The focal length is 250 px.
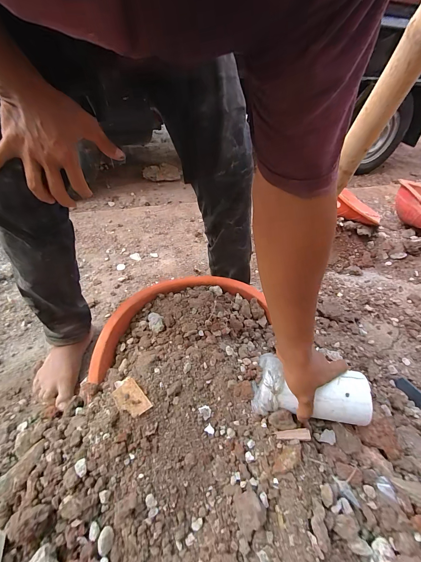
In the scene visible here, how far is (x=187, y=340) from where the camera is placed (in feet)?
1.701

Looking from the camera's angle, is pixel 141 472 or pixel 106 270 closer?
pixel 141 472

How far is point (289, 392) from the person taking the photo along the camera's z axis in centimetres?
40.9

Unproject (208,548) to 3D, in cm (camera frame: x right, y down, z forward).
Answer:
(-0.3, 39.0, 36.5)

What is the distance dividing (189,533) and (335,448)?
27.1 cm

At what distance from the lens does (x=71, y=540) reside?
0.377 meters

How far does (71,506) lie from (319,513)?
0.366 m

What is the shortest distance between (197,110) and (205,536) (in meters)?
0.653

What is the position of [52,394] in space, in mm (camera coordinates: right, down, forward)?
(-345, 247, 549)

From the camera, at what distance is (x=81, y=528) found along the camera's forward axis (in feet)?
1.255

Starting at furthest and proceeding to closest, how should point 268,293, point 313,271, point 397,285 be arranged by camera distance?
1. point 397,285
2. point 268,293
3. point 313,271

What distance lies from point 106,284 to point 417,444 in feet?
2.991

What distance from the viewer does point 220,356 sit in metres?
0.491

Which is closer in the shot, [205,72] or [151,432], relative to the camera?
[205,72]

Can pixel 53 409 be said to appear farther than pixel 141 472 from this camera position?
Yes

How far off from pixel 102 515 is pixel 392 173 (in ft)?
9.190

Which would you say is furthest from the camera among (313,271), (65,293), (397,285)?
(397,285)

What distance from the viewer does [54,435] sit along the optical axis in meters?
0.455

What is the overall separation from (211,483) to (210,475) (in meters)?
0.011

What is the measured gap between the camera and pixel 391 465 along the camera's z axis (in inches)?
16.67

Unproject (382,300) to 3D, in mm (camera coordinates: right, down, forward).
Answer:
(572, 64, 836)

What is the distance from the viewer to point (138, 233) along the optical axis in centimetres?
112.8

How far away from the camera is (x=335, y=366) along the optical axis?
41.2cm
